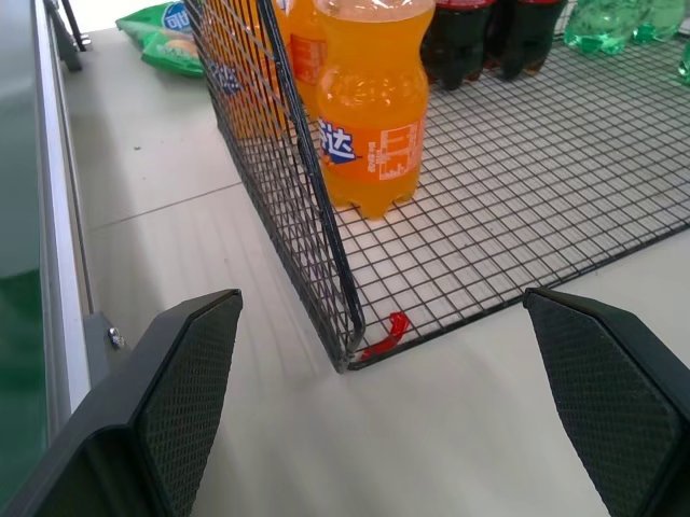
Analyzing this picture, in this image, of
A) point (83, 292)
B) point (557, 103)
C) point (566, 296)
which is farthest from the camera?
point (557, 103)

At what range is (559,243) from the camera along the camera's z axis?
24.9cm

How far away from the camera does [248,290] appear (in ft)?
0.770

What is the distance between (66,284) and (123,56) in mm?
376

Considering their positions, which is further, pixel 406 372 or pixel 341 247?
pixel 406 372

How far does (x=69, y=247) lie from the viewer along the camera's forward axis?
0.165m

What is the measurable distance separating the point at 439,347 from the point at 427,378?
0.018m

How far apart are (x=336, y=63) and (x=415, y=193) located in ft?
0.346

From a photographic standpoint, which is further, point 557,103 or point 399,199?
point 557,103

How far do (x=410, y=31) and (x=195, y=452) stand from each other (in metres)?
0.196

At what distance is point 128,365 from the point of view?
68mm

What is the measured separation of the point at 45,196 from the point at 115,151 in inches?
6.14

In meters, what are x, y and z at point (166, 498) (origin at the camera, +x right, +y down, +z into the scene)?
(-0.027, 0.036, 0.064)

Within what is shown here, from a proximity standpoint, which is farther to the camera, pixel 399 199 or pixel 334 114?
pixel 399 199

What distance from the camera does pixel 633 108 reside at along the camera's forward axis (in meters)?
0.347

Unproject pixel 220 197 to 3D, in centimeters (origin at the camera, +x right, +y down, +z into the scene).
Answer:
(-8.4, -4.3, 28.8)

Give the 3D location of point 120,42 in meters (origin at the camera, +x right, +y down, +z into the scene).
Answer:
(-0.240, -0.234, 0.452)

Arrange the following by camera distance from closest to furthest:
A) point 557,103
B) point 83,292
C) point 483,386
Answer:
point 83,292, point 483,386, point 557,103

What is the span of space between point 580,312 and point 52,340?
0.152 metres

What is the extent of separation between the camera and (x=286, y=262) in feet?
0.786

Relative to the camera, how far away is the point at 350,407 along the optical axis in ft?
0.619

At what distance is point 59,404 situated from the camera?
4.77 inches

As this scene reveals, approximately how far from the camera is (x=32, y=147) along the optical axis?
0.714ft
